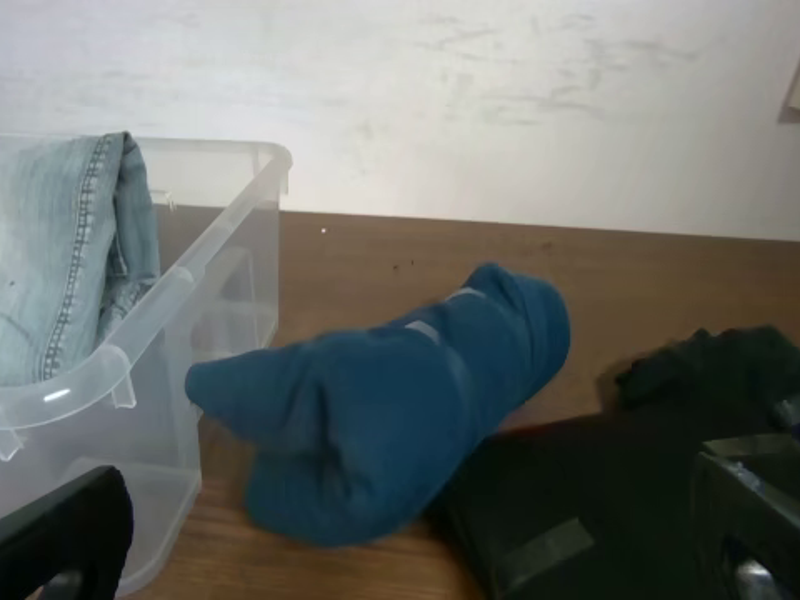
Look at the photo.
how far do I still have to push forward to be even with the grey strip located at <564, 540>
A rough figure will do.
roughly 8 cm
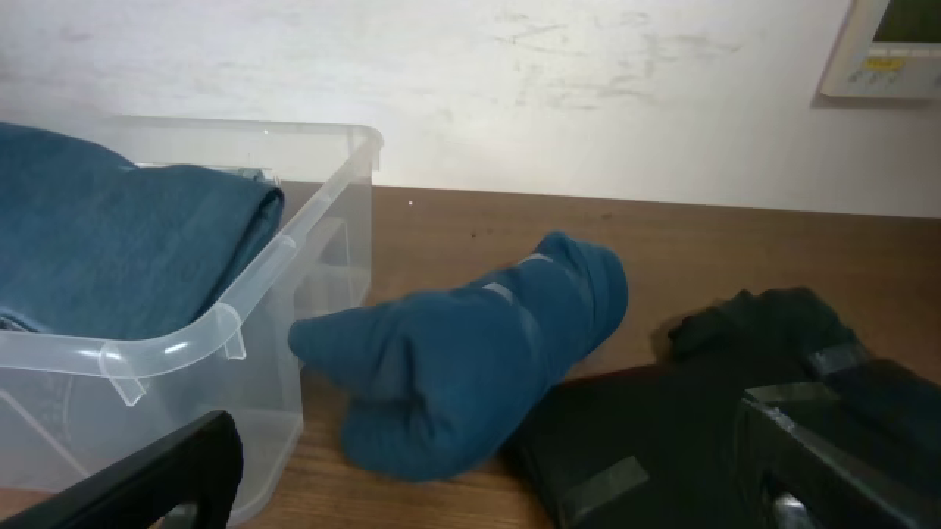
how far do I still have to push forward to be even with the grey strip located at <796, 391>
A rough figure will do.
roughly 14 cm
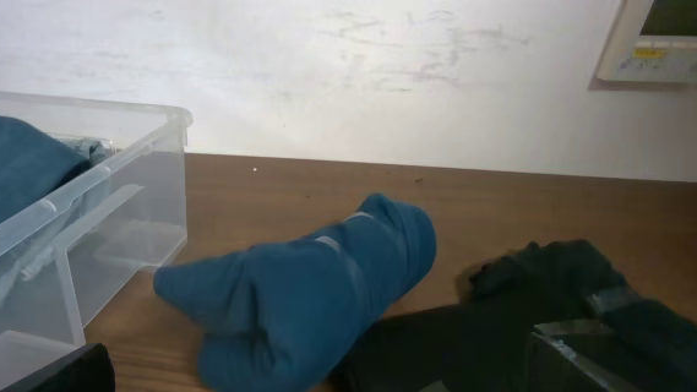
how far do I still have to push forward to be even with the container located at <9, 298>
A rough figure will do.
roughly 11 cm
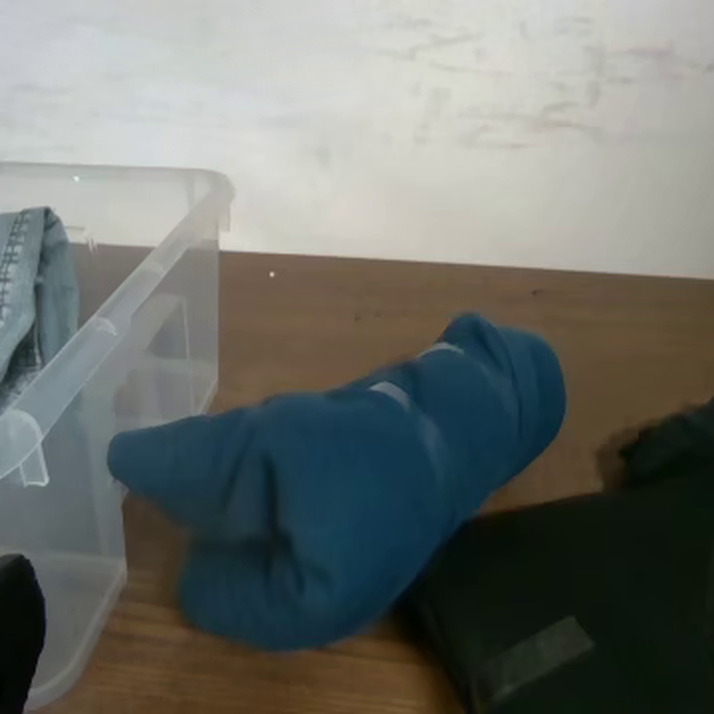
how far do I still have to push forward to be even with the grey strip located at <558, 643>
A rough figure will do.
roughly 8 cm
